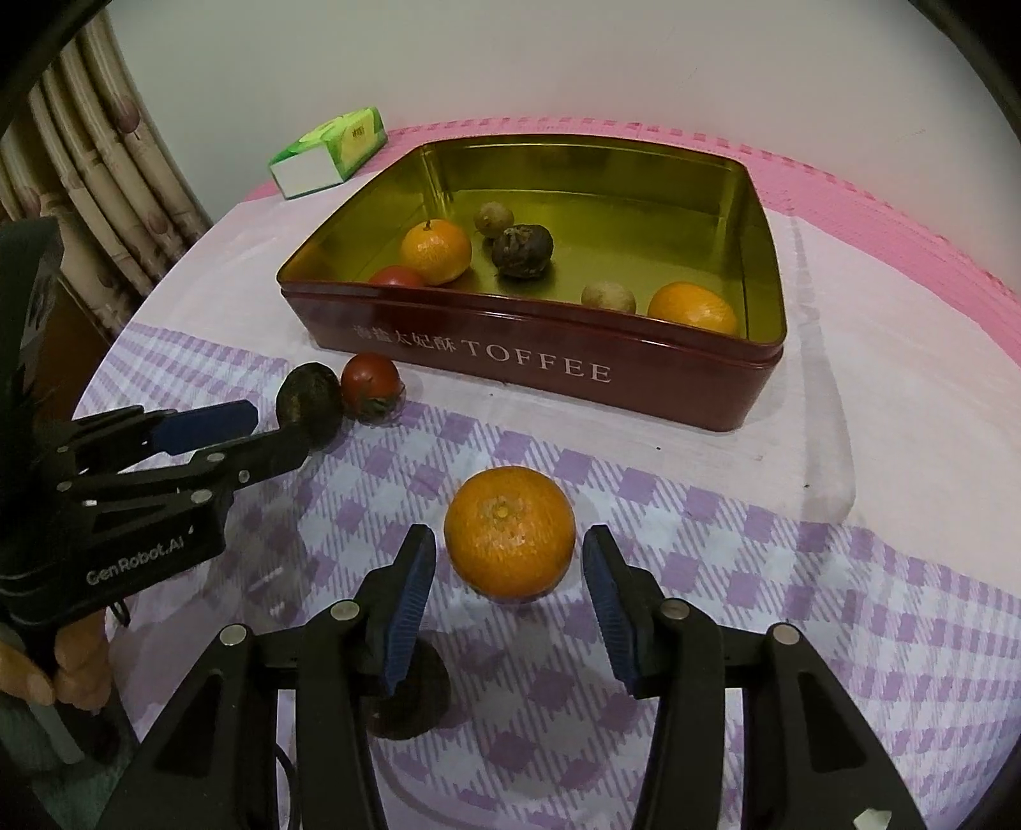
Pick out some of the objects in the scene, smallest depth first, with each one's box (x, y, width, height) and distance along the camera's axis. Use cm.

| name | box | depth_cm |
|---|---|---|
| dark round fruit | [362, 638, 89, 102] | 9.2 |
| orange fruit | [444, 466, 132, 134] | 11.0 |
| orange fruit | [647, 282, 91, 53] | 13.8 |
| dark round fruit | [276, 363, 68, 86] | 15.4 |
| red tomato | [341, 352, 63, 68] | 15.9 |
| small brown round fruit | [581, 281, 55, 32] | 16.0 |
| red tomato | [368, 265, 58, 23] | 18.4 |
| orange fruit | [400, 219, 72, 67] | 19.0 |
| dark round fruit | [491, 225, 62, 54] | 19.1 |
| small brown round fruit | [473, 202, 41, 37] | 21.5 |
| dark red toffee tin | [278, 135, 508, 296] | 22.4 |
| green tissue pack | [269, 107, 118, 92] | 31.8 |

